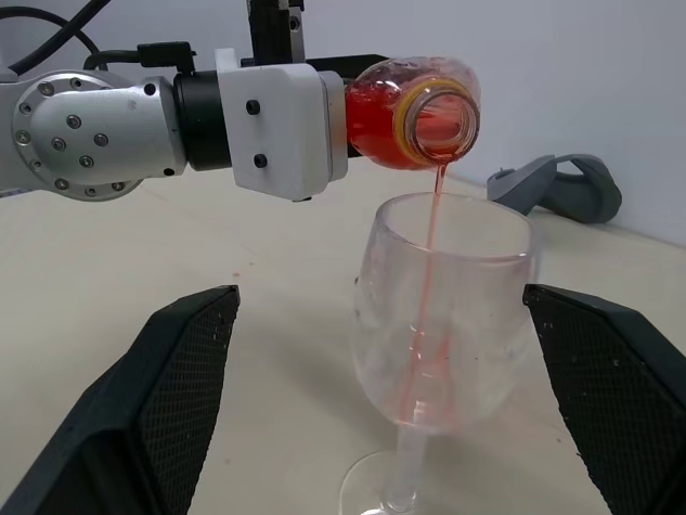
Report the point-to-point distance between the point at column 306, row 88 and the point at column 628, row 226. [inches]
22.9 inches.
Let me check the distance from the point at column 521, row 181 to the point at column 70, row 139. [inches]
16.7 inches.
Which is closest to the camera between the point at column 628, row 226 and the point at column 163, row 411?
The point at column 163, row 411.
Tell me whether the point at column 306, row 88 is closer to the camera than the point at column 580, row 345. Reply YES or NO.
NO.
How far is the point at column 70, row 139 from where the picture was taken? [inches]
6.7 inches.
